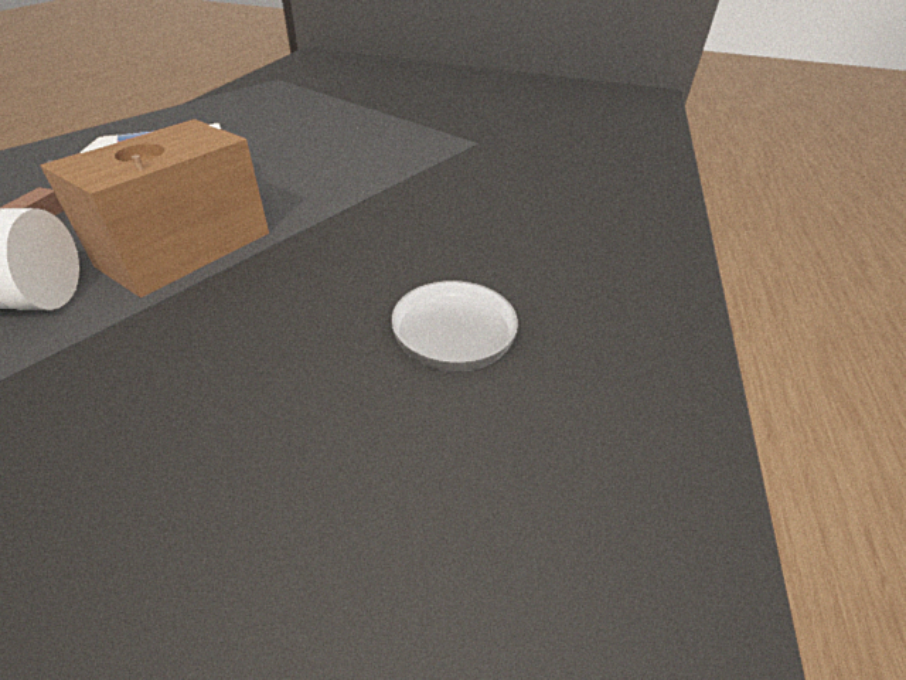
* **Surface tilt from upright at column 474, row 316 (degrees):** 90
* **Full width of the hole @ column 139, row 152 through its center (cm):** 2.8
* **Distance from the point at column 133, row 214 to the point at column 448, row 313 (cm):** 19.6
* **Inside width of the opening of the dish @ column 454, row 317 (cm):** 7.1
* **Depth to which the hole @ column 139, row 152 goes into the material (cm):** 0.8
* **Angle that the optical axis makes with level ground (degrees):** 42
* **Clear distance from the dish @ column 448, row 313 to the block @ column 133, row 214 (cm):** 14.1
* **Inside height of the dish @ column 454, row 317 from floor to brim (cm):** 0.9
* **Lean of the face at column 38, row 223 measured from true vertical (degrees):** 0
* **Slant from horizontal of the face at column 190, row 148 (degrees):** 0
